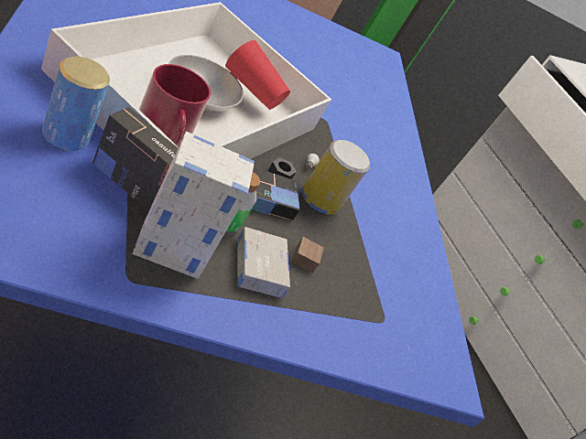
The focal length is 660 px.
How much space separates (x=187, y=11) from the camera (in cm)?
121.4

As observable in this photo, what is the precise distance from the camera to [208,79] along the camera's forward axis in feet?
3.934

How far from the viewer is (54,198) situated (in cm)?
86.9

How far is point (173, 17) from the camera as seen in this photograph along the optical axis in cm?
119.6

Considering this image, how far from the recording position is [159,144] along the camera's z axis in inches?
35.09

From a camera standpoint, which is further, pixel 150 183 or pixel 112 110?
pixel 112 110

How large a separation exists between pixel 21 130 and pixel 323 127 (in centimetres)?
57.9

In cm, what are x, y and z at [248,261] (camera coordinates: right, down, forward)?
(-6.1, 5.8, 91.2)

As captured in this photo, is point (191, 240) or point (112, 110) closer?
point (191, 240)

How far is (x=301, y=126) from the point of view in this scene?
120.6 centimetres

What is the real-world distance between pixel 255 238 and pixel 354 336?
0.201 m

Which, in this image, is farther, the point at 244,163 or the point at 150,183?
the point at 150,183

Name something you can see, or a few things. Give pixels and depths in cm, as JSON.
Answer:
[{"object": "can", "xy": [75, 103], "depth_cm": 87.6}, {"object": "box", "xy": [194, 206], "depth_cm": 80.0}]

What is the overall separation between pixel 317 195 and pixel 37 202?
0.436 metres

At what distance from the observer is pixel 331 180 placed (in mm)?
1055

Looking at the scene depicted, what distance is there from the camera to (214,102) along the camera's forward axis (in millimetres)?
1170

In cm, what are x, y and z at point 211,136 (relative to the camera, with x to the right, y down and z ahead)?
(-13.6, -13.9, 110.6)

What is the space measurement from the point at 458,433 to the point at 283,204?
116.9cm
